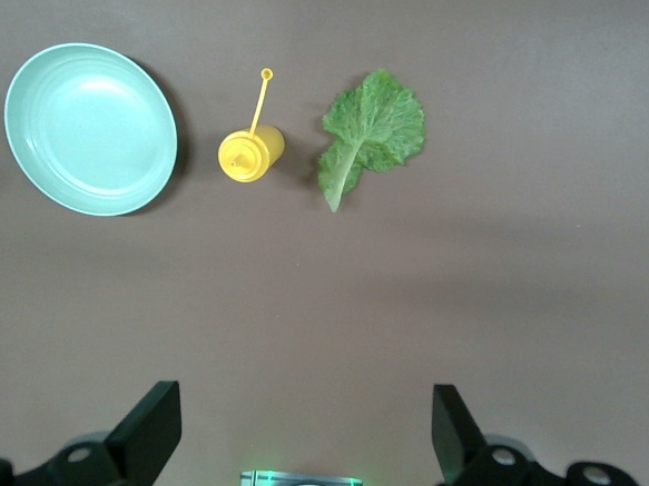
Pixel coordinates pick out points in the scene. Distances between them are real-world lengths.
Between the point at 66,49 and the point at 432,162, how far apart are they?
17.55 inches

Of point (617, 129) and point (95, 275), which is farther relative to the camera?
point (95, 275)

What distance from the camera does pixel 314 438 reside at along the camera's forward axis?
2.221 ft

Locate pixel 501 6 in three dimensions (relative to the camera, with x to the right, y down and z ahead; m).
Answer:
(0.205, -0.275, 0.486)

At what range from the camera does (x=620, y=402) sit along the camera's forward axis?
0.649 m

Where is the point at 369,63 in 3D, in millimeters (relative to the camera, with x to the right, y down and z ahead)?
(53, -214, 508)

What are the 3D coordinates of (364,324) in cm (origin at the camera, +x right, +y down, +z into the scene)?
(5.7, 11.6, 61.3)

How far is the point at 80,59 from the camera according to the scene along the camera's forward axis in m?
0.499

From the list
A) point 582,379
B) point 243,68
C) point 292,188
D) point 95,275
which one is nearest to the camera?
point 243,68

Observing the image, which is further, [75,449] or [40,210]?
[40,210]

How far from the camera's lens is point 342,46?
19.81 inches

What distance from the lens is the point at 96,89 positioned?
516 mm

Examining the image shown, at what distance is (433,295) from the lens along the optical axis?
0.598 meters

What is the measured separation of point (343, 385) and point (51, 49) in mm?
566

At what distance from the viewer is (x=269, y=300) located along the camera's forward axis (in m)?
0.604

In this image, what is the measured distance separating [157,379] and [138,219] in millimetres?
246

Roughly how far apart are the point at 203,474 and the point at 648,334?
0.718 metres

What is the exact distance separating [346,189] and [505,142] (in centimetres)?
21.0

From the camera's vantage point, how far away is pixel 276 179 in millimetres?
553

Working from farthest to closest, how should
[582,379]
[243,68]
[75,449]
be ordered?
[582,379]
[243,68]
[75,449]

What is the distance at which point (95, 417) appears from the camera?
66.9cm

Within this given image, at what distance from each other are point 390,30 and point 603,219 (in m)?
0.375

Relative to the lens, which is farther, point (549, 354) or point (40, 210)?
point (549, 354)
